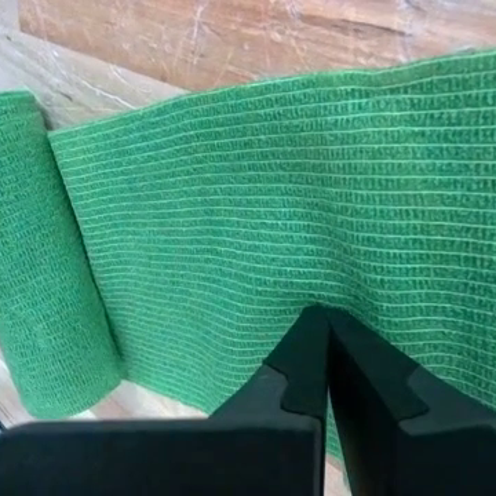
Input: Which side of the frame should the arm head for if it wants to avoid the roll: right or left?
Output: right
Input: Reading the scene left to right like a line of text, which comes first, the roll or the flat strip?
Output: the roll
Input: Suppose you list the objects from nearest to farthest relative to the camera. Is the roll listed later than the flat strip?
Output: yes
Input: Hit the flat strip from its right side, as seen in the image: would it move toward the picture's middle?
Output: yes
